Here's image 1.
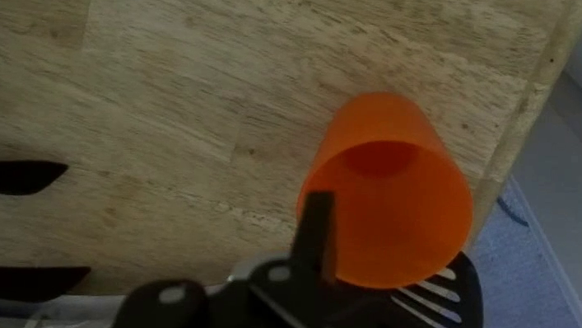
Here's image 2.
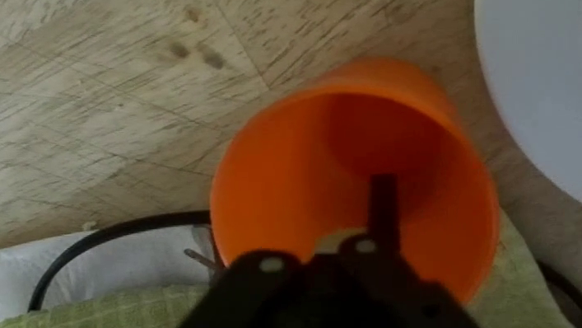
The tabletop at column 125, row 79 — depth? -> 10.1 inches
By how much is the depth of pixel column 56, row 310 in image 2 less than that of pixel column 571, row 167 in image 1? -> 18.8 inches
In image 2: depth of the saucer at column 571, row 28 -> 7.8 inches
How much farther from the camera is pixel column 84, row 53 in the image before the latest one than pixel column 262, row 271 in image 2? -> 8.4 inches
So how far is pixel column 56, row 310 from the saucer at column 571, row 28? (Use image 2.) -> 9.4 inches
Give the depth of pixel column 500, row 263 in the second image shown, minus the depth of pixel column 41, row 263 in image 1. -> -6.3 inches
